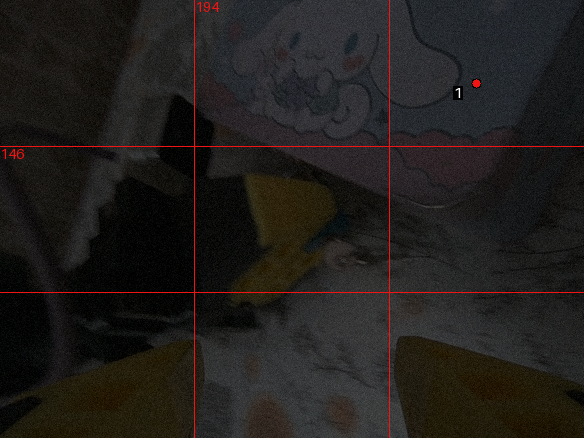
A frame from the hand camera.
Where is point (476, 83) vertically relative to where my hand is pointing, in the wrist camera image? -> That's 64 mm up, gripper frame.
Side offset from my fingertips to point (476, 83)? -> Estimate: 48 mm to the right.
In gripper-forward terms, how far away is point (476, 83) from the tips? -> About 32 mm.
